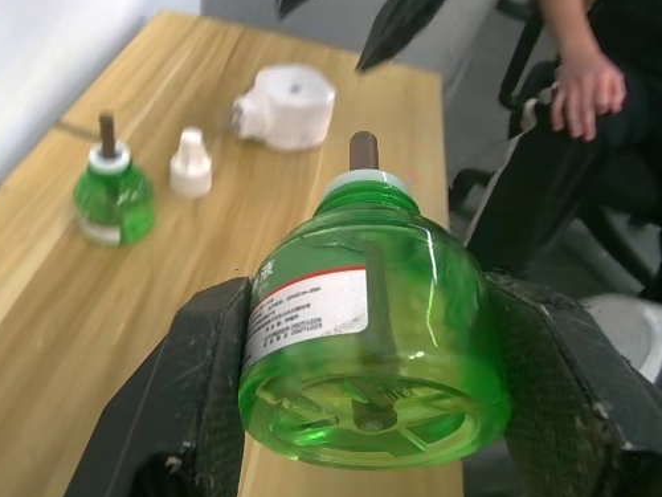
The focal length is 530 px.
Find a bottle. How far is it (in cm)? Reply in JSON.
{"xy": [371, 369], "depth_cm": 6.9}
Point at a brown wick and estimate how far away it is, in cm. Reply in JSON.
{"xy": [363, 143], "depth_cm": 12.1}
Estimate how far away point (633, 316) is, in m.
0.34
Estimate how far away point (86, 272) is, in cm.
29.1
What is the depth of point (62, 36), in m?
0.37
